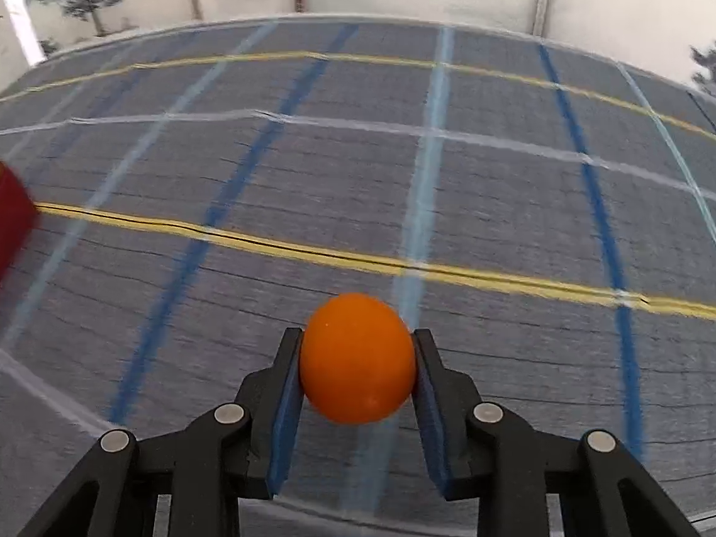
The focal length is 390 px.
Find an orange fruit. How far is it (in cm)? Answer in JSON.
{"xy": [357, 354], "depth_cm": 9.7}
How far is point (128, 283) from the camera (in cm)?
17.2
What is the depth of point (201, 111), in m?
0.275
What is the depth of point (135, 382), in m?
0.139
